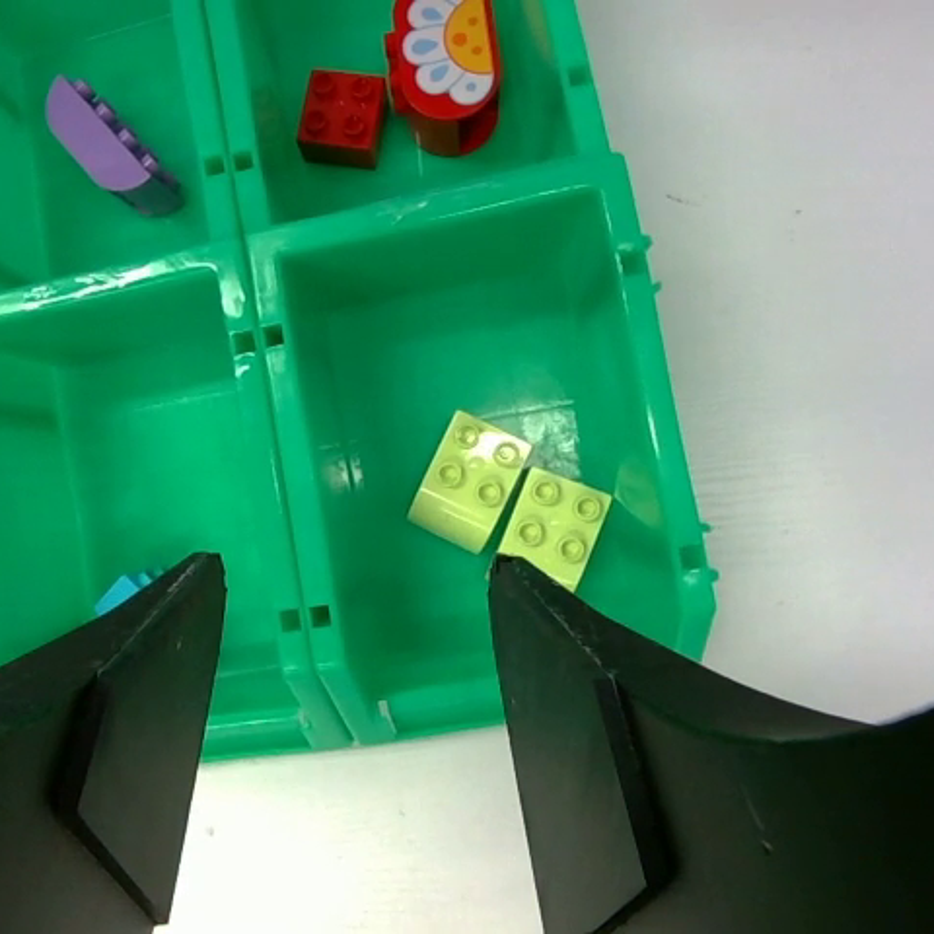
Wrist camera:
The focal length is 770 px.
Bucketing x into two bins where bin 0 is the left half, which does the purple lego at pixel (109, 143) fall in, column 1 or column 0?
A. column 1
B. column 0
B. column 0

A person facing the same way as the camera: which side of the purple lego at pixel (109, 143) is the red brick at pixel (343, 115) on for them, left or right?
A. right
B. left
A. right

